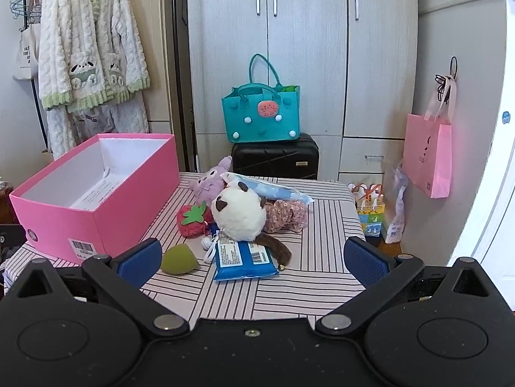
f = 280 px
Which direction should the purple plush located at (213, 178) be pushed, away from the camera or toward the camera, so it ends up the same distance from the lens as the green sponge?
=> Toward the camera.
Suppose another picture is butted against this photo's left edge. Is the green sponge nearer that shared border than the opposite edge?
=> Yes.
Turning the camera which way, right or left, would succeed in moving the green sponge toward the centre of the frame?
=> Left.
